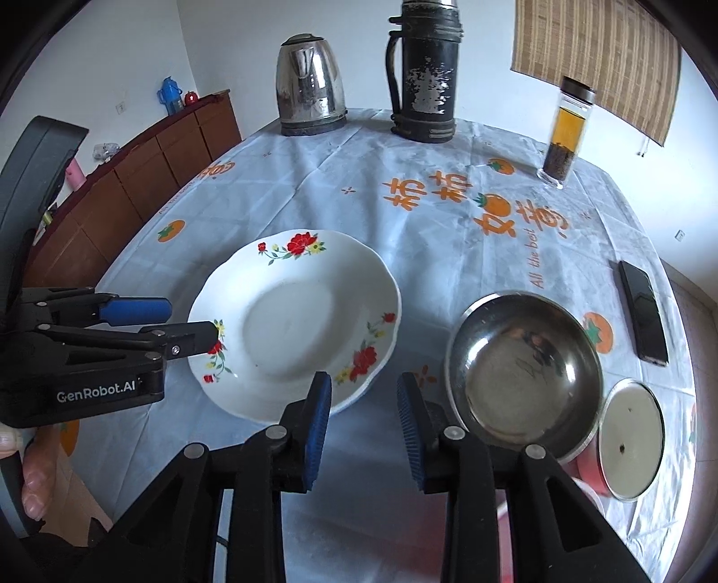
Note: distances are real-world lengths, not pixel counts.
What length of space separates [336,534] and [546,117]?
2008 millimetres

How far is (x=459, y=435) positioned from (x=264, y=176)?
479 mm

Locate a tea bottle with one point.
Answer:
[568, 130]

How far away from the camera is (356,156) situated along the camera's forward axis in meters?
0.432

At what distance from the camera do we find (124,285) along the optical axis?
0.301m

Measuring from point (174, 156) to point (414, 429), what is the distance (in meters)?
2.317

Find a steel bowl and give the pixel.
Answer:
(525, 368)

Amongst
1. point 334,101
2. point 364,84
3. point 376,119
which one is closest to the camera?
point 334,101

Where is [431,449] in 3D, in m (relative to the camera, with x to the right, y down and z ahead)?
(0.021, 0.042, 0.072)

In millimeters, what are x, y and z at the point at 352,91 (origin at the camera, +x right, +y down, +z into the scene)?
(-61, -1480, 1448)

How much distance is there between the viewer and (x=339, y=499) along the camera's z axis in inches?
6.52

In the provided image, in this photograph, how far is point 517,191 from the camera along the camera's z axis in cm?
36.6

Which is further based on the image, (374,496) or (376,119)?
(376,119)

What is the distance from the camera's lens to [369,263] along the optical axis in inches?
9.18

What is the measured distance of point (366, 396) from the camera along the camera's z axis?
0.210 meters

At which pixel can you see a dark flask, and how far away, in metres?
[424, 76], 0.354 metres

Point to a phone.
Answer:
(644, 312)

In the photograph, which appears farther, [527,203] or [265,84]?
[265,84]

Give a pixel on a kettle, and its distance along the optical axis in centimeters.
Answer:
(310, 85), 43.9 centimeters

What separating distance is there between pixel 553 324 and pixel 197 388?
0.310 m

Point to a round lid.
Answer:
(633, 444)

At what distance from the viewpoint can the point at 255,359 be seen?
8.40 inches

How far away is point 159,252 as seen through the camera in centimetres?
33.2
